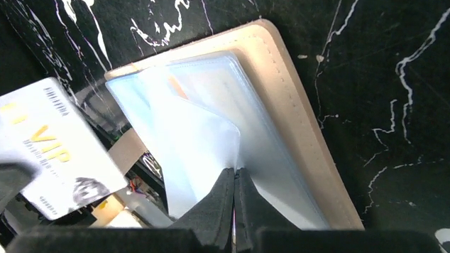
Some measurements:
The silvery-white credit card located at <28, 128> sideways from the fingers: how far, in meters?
left by 0.113 meters
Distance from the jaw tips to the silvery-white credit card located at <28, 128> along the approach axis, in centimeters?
about 2.9 centimeters
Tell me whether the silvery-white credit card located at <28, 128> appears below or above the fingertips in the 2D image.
above
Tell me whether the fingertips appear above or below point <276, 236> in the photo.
above
